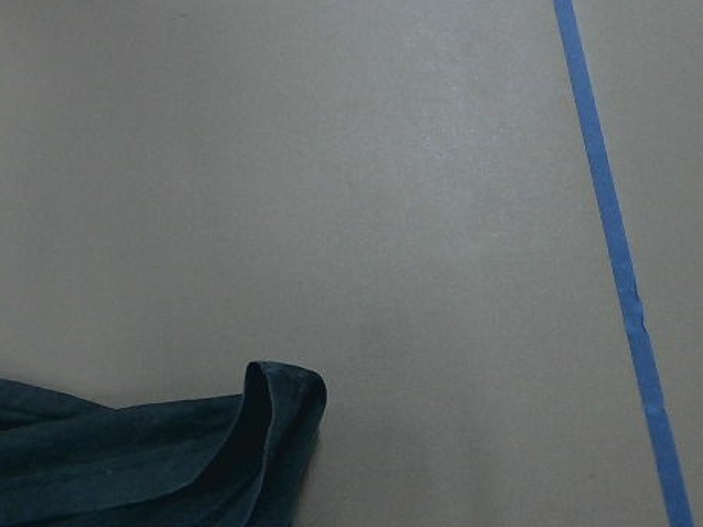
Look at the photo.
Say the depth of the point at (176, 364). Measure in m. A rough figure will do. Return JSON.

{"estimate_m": 0.34}

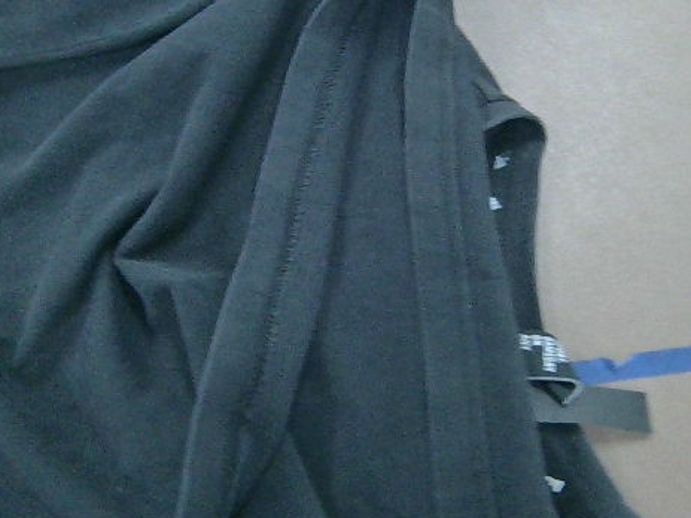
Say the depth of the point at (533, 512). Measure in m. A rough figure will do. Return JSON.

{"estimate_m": 0.24}

